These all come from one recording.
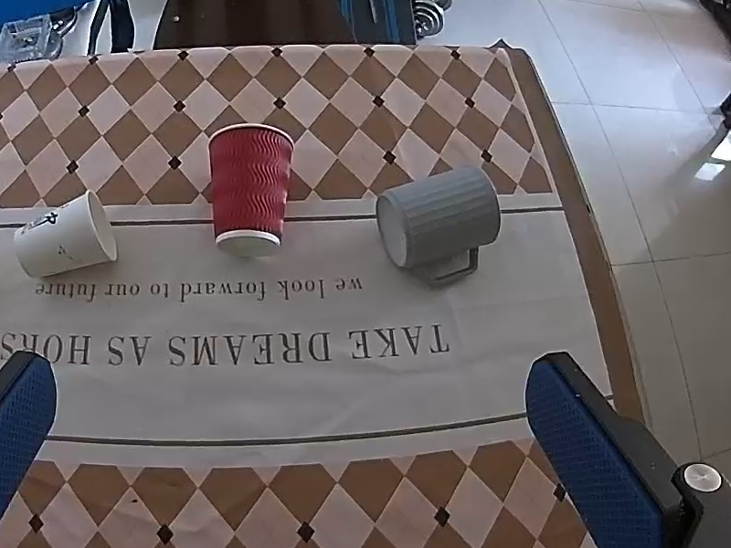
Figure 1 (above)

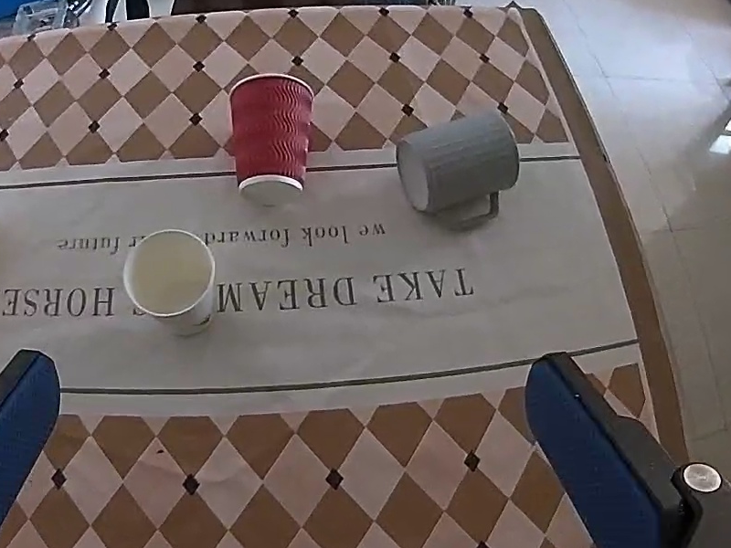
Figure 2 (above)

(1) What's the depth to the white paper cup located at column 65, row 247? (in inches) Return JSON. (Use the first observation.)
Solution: {"result_in": 19.6}
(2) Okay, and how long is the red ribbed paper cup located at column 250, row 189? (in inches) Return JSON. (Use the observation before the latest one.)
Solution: {"result_in": 5.1}
